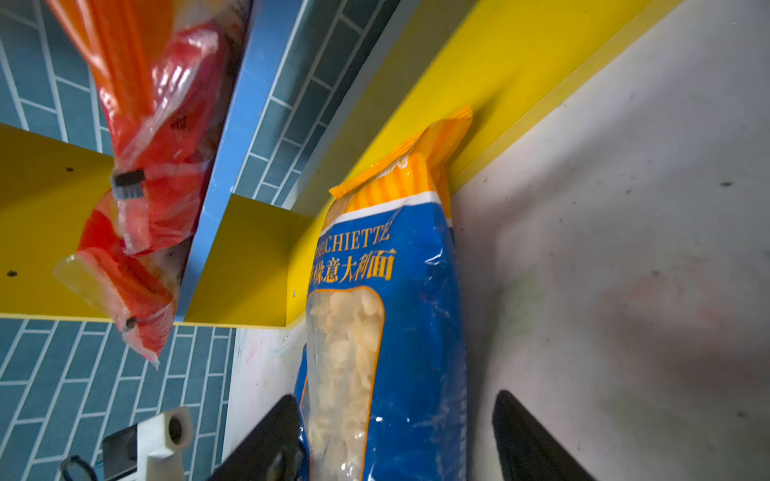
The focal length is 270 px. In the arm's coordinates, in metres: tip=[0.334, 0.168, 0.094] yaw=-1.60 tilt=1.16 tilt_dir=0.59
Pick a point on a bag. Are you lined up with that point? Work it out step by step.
Bag: pixel (386, 338)
Going straight down, the gripper lands at: (517, 391)
Error right in the picture ≈ -0.024 m
Error up in the picture ≈ 0.023 m
Picture right, in the arm's axes = (cos(yaw), sin(yaw)) = (cos(-1.60), sin(-1.60)) = (-0.029, -1.000)
Picture up, in the arm's axes = (-sin(yaw), cos(yaw)) = (1.000, -0.029)
Move = error right × picture right + error up × picture up = -0.024 × (-0.029, -1.000) + 0.023 × (1.000, -0.029) = (0.024, 0.023) m
New position = tip + move = (0.334, 0.168) + (0.024, 0.023) = (0.358, 0.191) m
Distance to move = √(0.024² + 0.023²) = 0.033 m
Lined up (within 0.02 m)? 0.033 ≥ 0.02, so no
